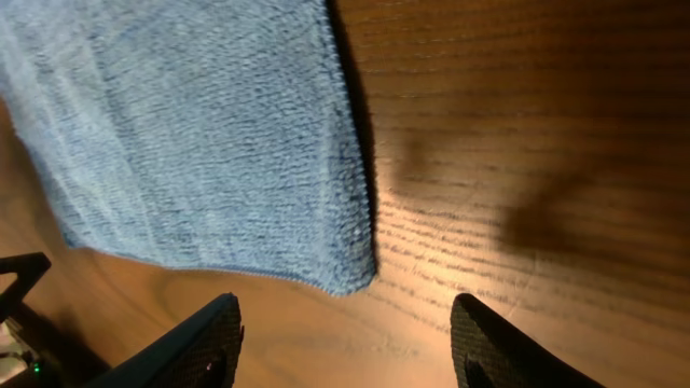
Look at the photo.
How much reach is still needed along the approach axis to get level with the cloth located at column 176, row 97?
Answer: around 9.1 cm
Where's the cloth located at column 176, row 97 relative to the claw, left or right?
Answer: left
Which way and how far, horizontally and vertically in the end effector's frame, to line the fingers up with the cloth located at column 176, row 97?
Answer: 7.6 cm left; 4.4 cm up
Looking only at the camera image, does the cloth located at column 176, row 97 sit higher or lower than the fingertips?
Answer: higher
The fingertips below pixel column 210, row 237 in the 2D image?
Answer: yes
